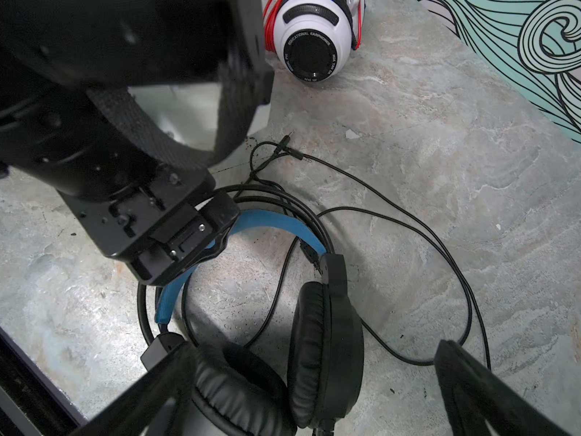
Question: How far from the camera would you say the spot at pixel (488, 50) is?
Answer: About 0.411 m.

Question: For this image, determine the depth of the spot at pixel (60, 412).
Answer: Roughly 0.241 m from the viewpoint.

Question: What's the camera's distance to the spot at pixel (575, 330)?
Answer: About 0.298 m from the camera.

